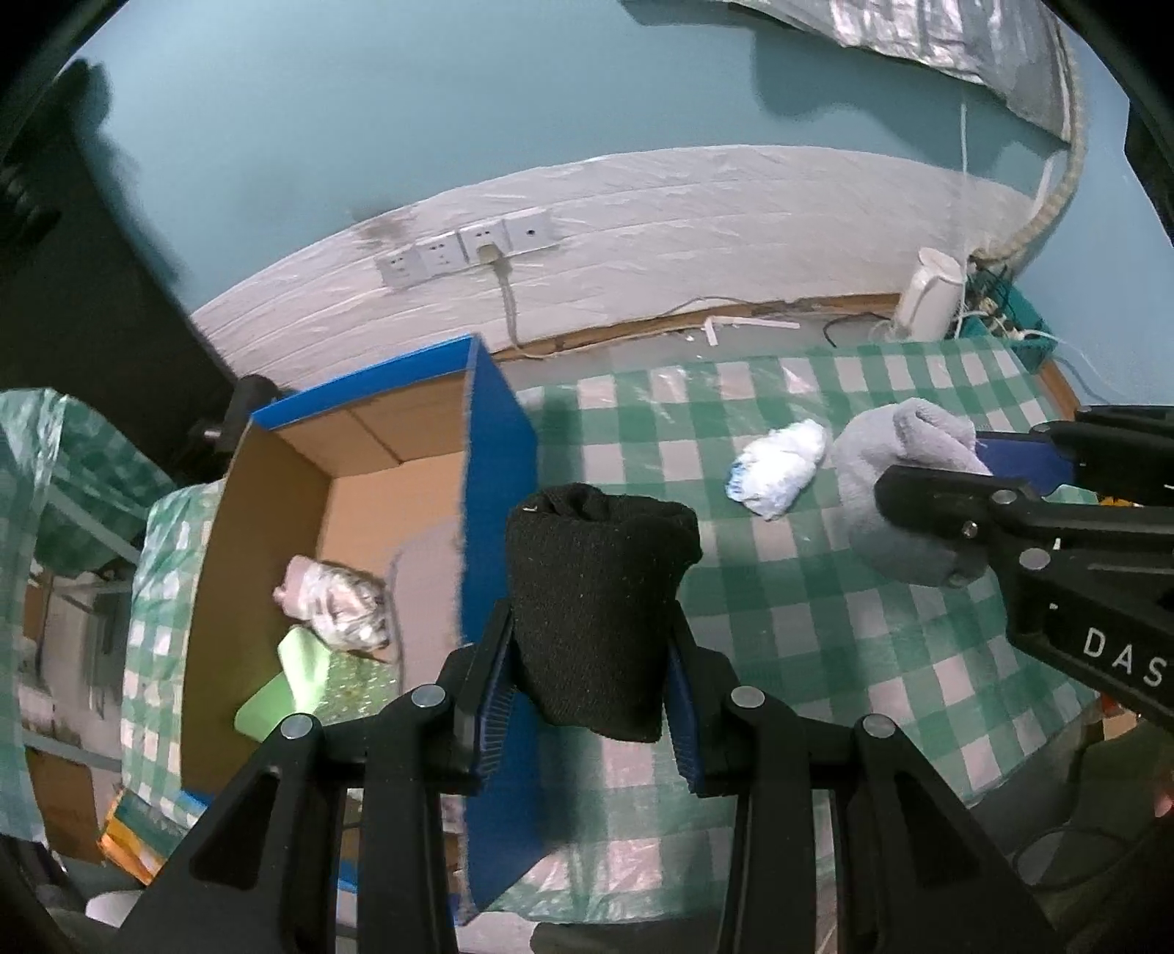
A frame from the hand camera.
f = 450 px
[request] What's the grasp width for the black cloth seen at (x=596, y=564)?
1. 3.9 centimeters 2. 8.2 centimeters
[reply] 1. 3.9 centimeters
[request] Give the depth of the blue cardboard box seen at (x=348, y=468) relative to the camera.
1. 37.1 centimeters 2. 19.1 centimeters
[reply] 1. 37.1 centimeters
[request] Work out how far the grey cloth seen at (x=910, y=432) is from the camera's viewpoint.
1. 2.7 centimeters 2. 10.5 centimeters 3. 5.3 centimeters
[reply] 2. 10.5 centimeters
